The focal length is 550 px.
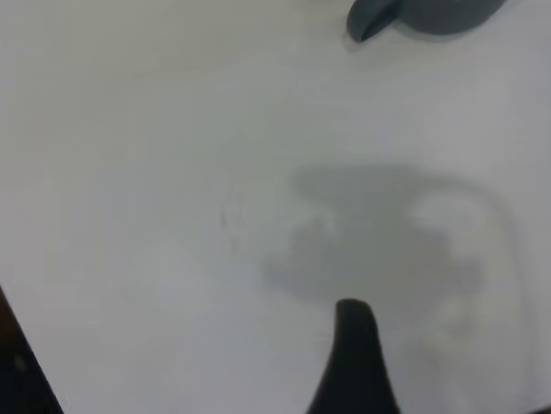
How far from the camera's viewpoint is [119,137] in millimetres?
483

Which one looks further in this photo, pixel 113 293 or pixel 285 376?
pixel 113 293

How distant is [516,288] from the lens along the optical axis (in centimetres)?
41.4

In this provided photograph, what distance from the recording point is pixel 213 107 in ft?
1.519

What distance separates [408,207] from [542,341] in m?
0.138

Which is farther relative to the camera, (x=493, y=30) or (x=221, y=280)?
(x=221, y=280)

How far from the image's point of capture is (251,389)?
465 mm

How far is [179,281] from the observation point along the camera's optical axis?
1.560ft

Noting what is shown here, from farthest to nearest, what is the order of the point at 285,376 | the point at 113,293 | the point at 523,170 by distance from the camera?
the point at 113,293, the point at 285,376, the point at 523,170

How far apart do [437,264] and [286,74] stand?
0.191 meters

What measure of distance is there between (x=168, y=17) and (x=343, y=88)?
6.29 inches

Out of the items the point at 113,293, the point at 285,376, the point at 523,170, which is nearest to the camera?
the point at 523,170

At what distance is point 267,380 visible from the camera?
461 millimetres

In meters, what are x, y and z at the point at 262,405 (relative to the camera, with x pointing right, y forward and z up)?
(-0.011, 0.463, -0.166)

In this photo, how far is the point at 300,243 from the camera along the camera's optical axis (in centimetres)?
45.0

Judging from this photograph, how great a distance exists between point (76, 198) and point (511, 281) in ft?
1.201

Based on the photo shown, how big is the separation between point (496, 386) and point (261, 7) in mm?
348

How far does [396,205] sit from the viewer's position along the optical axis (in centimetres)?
43.2

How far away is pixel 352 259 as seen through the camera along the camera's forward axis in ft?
1.447

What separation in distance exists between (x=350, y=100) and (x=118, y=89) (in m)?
0.200

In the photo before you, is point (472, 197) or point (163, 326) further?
point (163, 326)

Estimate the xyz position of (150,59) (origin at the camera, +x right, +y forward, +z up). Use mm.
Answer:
(-106, 474, 125)

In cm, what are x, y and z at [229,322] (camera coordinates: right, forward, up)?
(-3.9, 46.7, -9.8)
